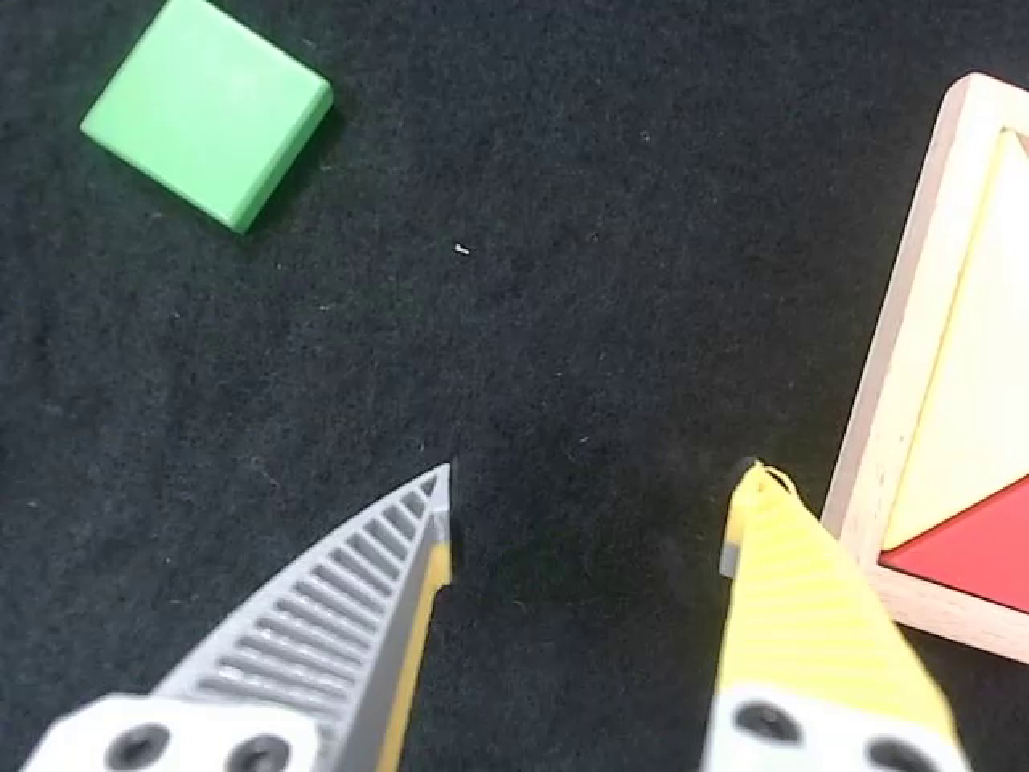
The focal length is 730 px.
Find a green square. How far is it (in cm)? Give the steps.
Position in the image: (206, 108)
Edge pixels: (127, 55), (292, 164)
Apparent span = √((292 − 127)² + (164 − 55)²) = 198 px
Actual span ≈ 3.8 cm
Distance from the camera = focal length × actual span / apparent span = 730 × 3.8 / 198 = 14.0 cm
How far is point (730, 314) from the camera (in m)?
0.162
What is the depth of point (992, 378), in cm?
16.2
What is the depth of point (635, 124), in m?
0.163
